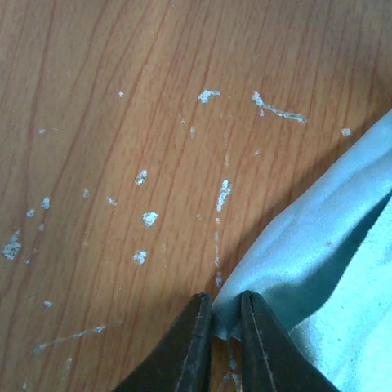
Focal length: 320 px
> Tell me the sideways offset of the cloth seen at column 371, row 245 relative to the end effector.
3.9 cm right
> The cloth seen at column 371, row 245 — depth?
8.6 cm
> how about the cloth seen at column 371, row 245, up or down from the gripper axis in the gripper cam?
Up
